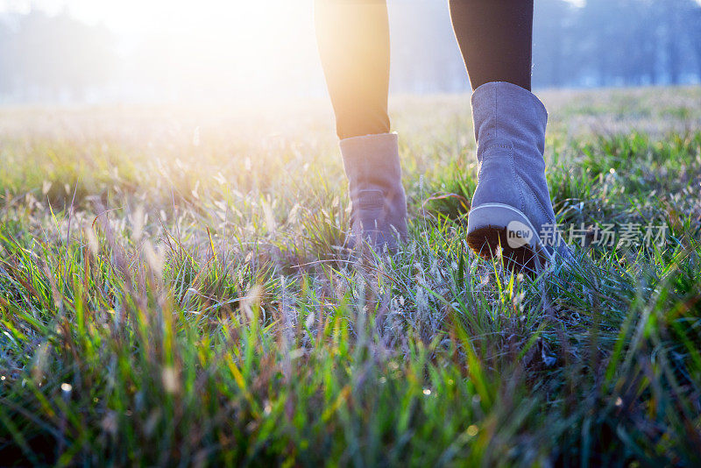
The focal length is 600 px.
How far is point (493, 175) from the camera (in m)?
0.706
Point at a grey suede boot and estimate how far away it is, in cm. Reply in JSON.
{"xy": [513, 180], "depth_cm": 70.4}
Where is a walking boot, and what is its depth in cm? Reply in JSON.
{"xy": [375, 191], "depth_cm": 84.1}
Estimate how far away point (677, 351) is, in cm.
51.3
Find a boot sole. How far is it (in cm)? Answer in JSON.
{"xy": [506, 237], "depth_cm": 66.4}
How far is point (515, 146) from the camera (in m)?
0.729
